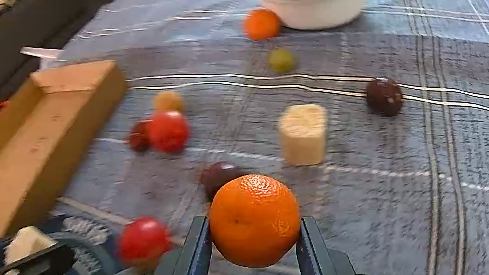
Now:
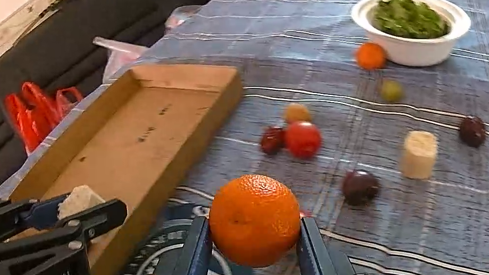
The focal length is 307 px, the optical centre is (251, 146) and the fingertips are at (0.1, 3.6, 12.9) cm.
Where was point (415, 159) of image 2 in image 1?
[295, 141]
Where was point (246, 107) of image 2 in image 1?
[127, 102]
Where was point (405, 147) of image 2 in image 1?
[281, 127]
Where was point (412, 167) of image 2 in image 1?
[294, 151]
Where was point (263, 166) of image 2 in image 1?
[133, 166]
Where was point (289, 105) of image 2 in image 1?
[162, 94]
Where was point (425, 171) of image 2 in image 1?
[314, 155]
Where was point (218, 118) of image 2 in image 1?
[95, 118]
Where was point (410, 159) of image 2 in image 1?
[289, 142]
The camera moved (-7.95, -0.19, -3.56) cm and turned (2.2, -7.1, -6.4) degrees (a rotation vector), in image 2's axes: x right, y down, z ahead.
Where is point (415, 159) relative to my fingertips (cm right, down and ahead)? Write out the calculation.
Same point in image 1: (295, 141)
Lens distortion: too large to triangulate
Depth by eye ≈ 21.3 cm
Right of the camera ≈ 12.7 cm
Down from the camera ≈ 1.0 cm
From the fingertips = (right, down, depth) − fingertips = (12.7, 1.0, 21.3) − (0.1, 3.6, 12.9) = (12.6, -2.6, 8.4) cm
If I closed now, would that point be between the fingertips? no
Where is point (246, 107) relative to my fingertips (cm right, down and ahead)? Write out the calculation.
Same point in image 1: (127, 102)
Lens distortion: too large to triangulate
Depth by eye ≈ 34.6 cm
Right of the camera = (x − centre x) × depth ÷ focal length = (246 − 251) × 34.6 ÷ 307 = -0.6 cm
Down from the camera = (y − centre y) × depth ÷ focal length = (107 − 146) × 34.6 ÷ 307 = -4.4 cm
From the fingertips = (right, down, depth) − fingertips = (-0.6, -4.4, 34.6) − (0.1, 3.6, 12.9) = (-0.7, -8.0, 21.7) cm
If I closed now, would that point be between the fingertips? no
